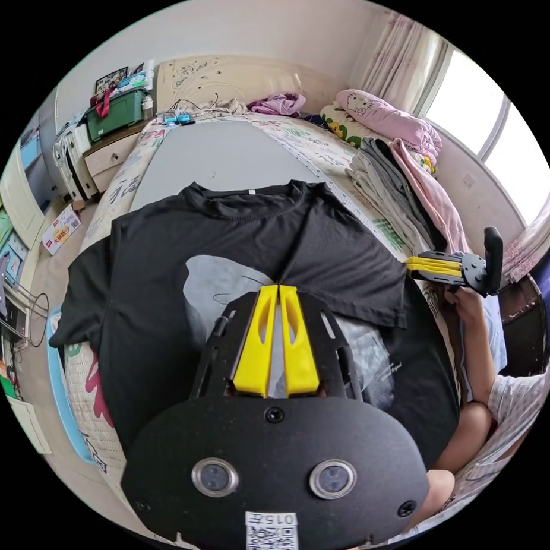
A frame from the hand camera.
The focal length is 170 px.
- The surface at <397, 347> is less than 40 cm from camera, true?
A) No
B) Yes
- B) Yes
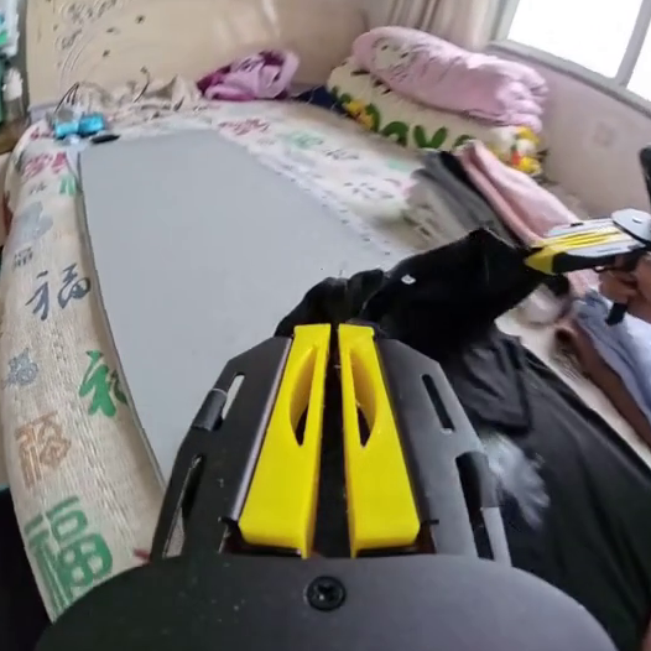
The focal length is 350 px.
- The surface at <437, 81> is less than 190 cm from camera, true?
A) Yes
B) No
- A) Yes
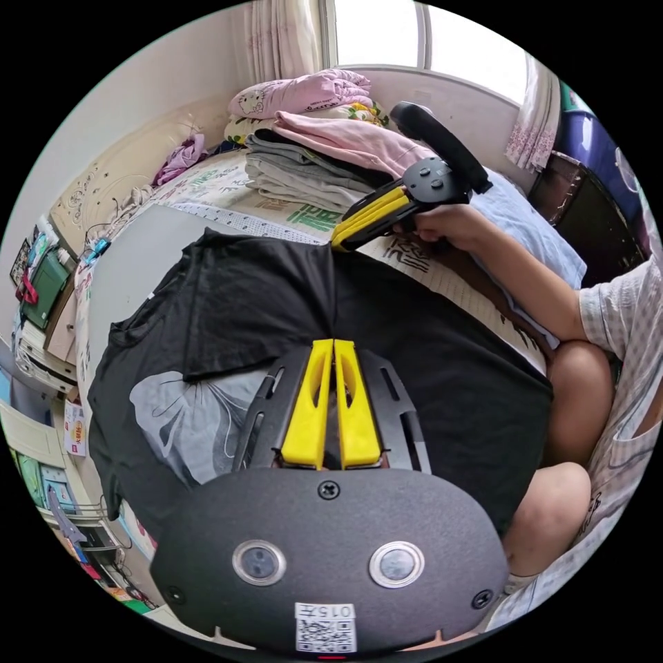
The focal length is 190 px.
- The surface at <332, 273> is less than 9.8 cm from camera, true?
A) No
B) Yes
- A) No
